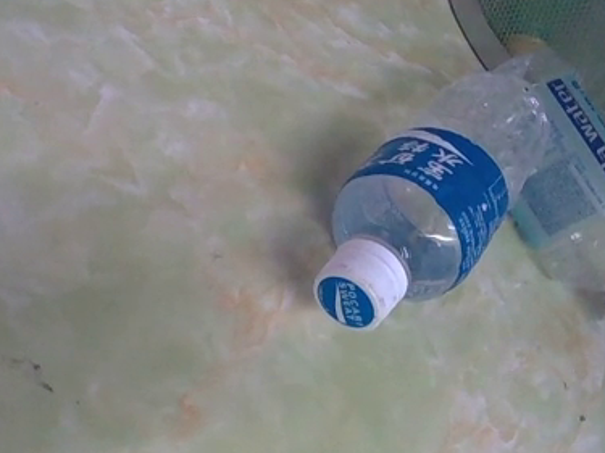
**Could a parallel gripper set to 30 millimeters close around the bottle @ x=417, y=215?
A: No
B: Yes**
A

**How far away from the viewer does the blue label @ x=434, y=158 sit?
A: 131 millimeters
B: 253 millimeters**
B

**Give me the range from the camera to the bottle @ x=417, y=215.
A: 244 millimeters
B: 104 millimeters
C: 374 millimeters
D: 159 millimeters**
A

